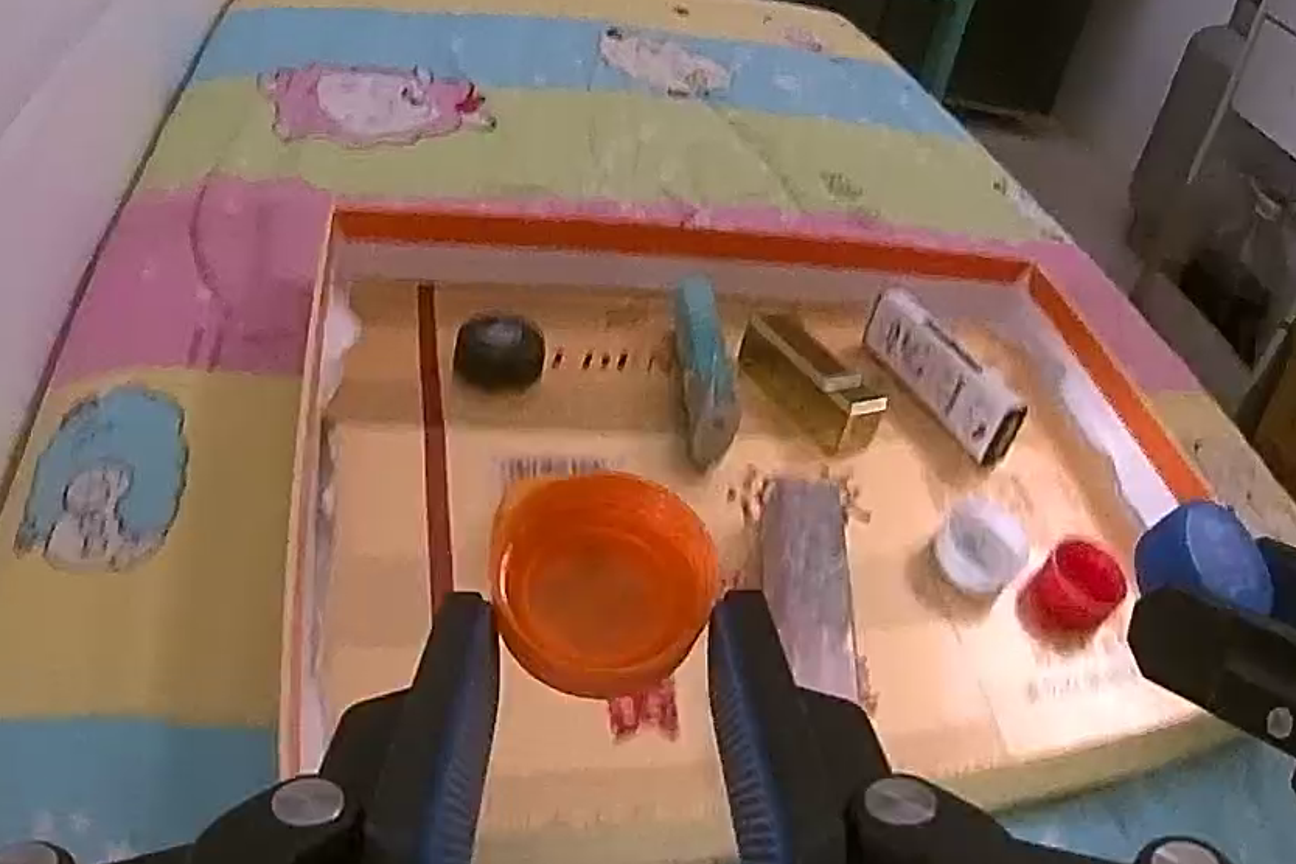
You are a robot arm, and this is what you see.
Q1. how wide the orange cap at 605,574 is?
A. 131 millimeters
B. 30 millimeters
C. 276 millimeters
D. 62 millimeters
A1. B

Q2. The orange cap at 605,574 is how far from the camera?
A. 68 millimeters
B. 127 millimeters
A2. B

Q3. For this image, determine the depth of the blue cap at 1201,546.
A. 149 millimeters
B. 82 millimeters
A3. A

